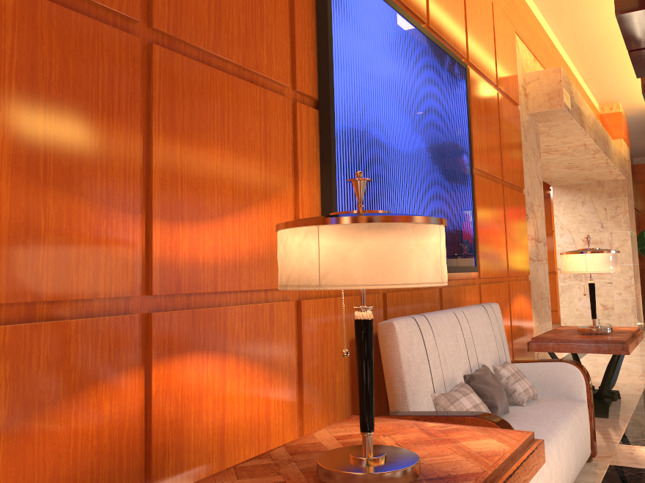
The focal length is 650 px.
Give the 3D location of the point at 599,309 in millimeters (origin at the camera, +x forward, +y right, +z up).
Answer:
(11874, 5043, -1245)

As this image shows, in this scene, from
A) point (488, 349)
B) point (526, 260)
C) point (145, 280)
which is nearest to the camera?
point (145, 280)

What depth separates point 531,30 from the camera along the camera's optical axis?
22.6ft

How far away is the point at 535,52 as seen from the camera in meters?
7.02

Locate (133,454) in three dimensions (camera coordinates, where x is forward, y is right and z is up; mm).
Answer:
(1799, -510, -574)

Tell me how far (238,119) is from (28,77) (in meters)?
0.83

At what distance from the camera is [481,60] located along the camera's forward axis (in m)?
5.01

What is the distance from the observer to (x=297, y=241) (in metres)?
1.60

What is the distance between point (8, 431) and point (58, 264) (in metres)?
0.39

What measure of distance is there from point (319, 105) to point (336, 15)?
1.41ft

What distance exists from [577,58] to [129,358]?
358 inches

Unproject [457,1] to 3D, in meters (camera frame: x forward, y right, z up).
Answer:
(4.57, 0.97, 1.73)

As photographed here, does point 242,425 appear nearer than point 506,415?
Yes

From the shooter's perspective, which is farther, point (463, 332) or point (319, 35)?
point (463, 332)

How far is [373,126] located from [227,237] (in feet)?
3.95

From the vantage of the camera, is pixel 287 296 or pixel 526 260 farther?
pixel 526 260

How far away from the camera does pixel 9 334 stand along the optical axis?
1.49 meters

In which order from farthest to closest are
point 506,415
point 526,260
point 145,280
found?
point 526,260 > point 506,415 > point 145,280

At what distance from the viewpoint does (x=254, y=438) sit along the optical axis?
2.27m

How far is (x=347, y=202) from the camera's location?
283 cm

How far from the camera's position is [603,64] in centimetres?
957

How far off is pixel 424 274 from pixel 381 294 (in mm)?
1642

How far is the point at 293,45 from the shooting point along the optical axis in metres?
2.63
